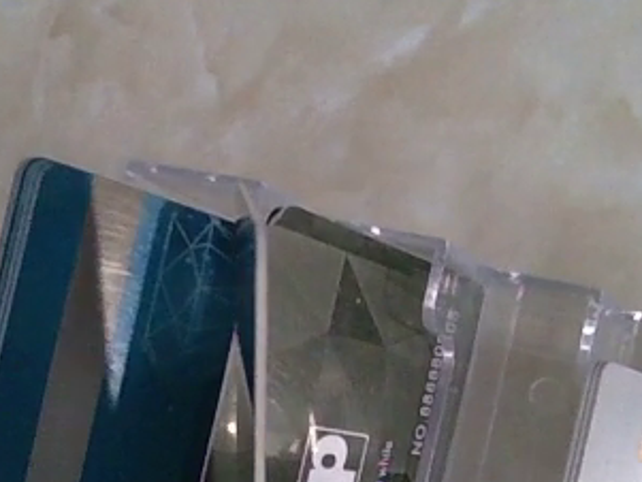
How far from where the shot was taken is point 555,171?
0.21 metres

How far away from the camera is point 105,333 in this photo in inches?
4.72

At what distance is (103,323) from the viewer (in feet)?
0.39

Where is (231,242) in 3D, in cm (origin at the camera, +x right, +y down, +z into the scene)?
(-1.4, 0.0, 13.1)

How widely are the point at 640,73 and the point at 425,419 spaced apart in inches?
4.36

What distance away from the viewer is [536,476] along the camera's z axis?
0.15 m

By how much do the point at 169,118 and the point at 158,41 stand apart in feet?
0.08

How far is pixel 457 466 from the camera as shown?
15.2cm

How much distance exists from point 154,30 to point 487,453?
0.16m

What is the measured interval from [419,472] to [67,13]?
7.30 inches

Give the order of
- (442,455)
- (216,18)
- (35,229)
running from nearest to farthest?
(35,229)
(442,455)
(216,18)

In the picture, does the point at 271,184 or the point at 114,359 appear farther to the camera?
the point at 271,184

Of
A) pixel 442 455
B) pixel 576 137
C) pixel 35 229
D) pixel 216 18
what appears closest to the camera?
pixel 35 229

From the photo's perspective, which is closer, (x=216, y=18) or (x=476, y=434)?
(x=476, y=434)

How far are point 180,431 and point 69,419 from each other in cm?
1.7

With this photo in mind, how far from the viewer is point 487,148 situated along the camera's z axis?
217 mm

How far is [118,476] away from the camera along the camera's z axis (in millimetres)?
120

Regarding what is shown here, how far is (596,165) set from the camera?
21.0 centimetres

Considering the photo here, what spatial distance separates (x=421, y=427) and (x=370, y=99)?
4.22 inches

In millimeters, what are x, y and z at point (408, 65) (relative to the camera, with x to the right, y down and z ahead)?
(22, -45, 228)

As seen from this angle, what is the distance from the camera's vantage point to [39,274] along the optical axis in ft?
0.38

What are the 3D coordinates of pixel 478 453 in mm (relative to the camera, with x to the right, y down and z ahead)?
(29, 39, 152)

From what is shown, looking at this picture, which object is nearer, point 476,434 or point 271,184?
point 476,434
